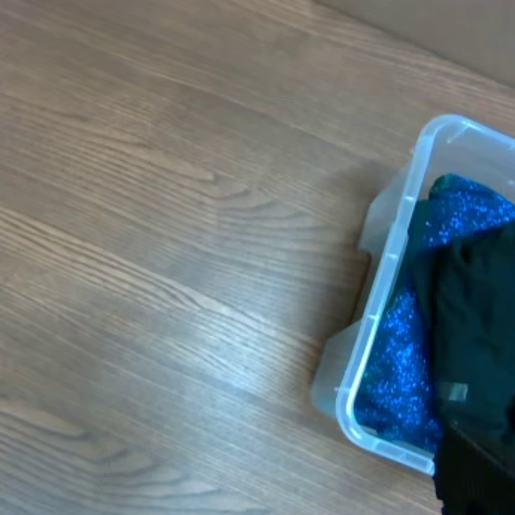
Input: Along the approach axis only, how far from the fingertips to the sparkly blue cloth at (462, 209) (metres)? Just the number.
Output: 0.305
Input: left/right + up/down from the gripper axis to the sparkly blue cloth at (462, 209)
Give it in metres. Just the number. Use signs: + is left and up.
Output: -0.213, -0.056
